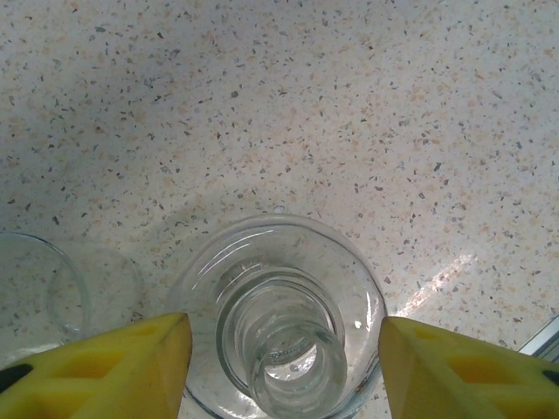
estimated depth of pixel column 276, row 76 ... 6.8in
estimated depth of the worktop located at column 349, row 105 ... 6.9in
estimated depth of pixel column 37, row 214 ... 6.2in
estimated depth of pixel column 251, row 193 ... 6.5in
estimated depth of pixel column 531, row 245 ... 6.9in
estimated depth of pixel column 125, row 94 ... 6.5in
